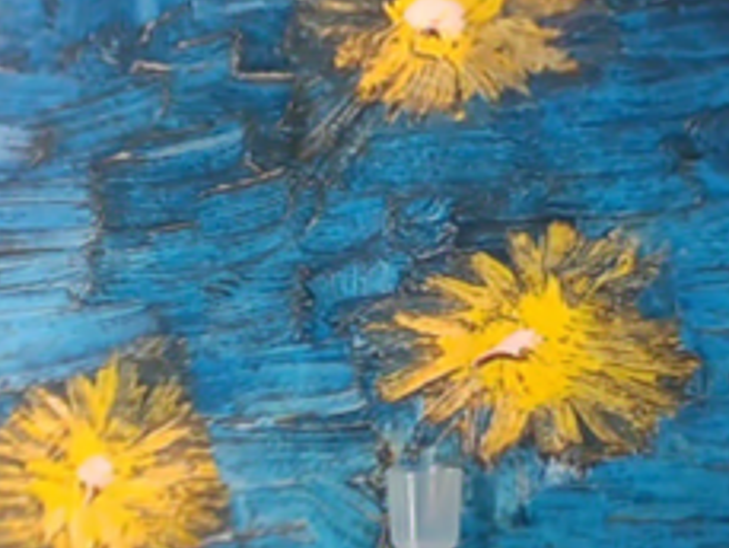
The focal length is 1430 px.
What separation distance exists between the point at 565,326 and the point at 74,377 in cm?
10.1

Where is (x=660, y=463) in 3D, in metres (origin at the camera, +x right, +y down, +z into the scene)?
(0.061, 0.039, 0.291)

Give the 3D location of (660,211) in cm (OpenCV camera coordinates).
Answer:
(6.1, -1.3, 29.3)

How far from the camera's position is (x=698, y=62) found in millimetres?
294

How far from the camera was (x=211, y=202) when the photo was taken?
0.974ft

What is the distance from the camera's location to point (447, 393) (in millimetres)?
294

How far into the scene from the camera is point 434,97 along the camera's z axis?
295mm

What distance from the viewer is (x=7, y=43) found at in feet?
0.982

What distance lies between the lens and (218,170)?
29.7cm

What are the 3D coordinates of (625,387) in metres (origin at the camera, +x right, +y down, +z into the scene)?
(0.054, 0.023, 0.292)

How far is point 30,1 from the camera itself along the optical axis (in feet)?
0.983

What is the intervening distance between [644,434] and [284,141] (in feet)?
0.313

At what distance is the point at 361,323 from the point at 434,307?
1.5 centimetres

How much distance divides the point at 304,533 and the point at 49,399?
59 mm

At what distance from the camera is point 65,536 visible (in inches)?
11.67

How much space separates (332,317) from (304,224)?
0.065ft

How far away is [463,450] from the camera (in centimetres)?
29.3

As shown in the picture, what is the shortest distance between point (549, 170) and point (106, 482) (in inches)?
4.36
